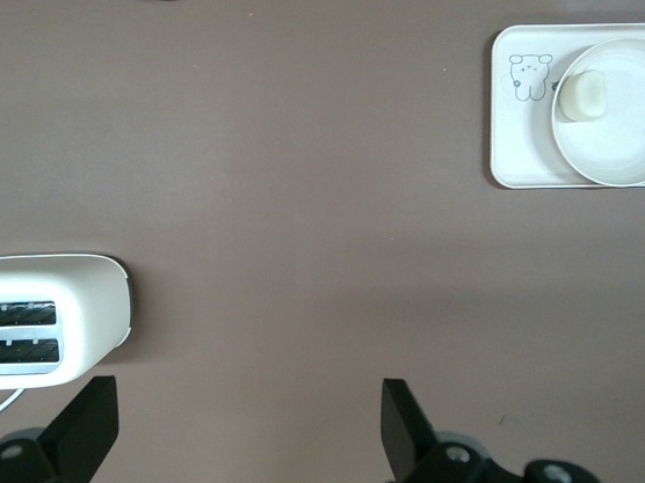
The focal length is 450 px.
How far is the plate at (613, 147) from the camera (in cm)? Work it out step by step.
Physical size ≈ 18.9 cm
Opposite edges: (598, 44), (598, 183)
Apparent size = 183 − 44 = 139 px
Distance from the camera = focal length × physical size / apparent size = 450 × 18.9 / 139 = 61.2 cm
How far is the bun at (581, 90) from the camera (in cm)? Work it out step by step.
Physical size ≈ 6.1 cm
Opposite edges: (580, 73), (583, 120)
Apparent size = √((583 − 580)² + (120 − 73)²) = 47 px
Distance from the camera = focal length × physical size / apparent size = 450 × 6.1 / 47 = 58.4 cm
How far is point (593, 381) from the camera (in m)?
0.66
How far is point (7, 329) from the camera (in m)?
0.49
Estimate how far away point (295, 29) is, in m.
0.62
